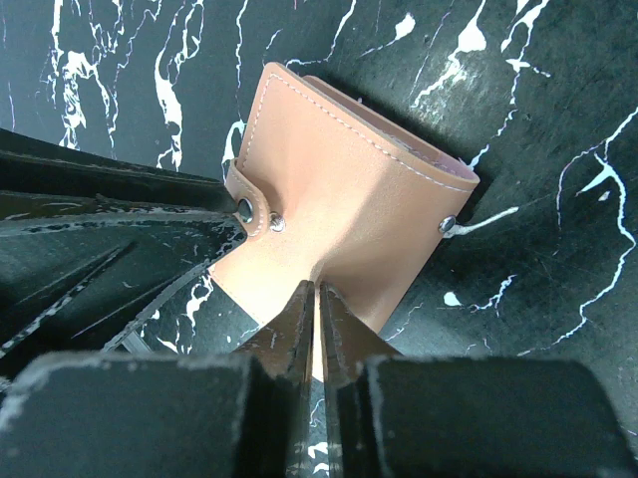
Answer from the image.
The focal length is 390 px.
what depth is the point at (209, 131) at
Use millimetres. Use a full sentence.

The range from the camera to the point at (209, 131) is 179 mm.

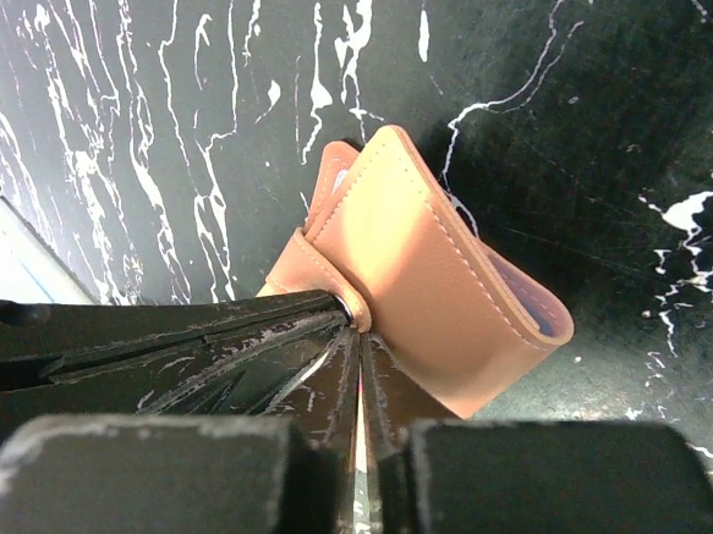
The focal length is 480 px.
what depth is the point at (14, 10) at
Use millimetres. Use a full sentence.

The range from the camera to the point at (14, 10) is 272 mm.

